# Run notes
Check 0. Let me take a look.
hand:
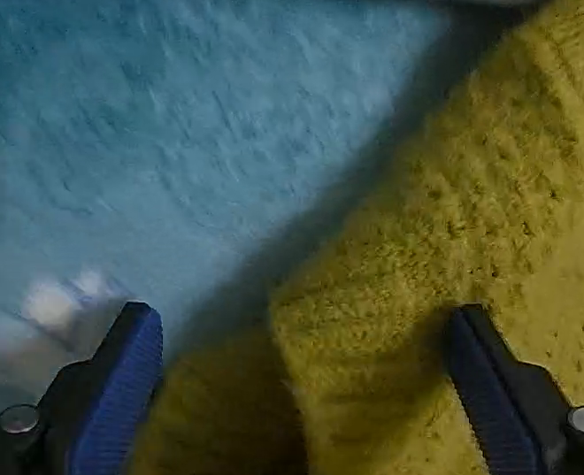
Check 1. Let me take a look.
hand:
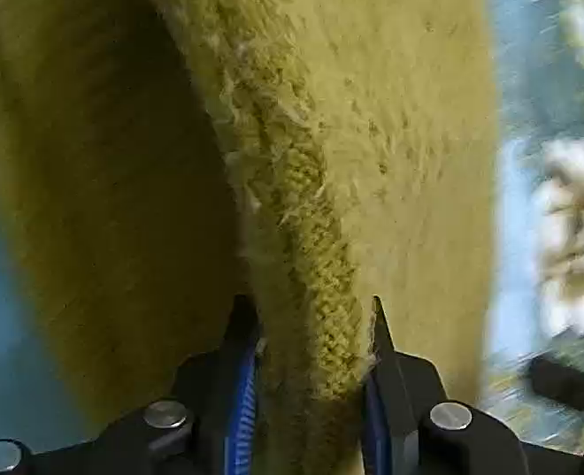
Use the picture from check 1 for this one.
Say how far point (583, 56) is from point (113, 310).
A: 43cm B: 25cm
A
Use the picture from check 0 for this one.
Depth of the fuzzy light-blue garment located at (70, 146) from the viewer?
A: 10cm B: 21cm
A
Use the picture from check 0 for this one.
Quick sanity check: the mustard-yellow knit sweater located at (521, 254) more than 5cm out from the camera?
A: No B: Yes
B
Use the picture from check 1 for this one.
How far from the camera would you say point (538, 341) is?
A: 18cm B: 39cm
B
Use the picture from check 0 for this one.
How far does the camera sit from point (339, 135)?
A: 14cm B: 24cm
A
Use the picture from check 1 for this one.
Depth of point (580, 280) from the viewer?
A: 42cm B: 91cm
A
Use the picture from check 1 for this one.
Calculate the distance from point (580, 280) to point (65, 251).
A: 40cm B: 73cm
A
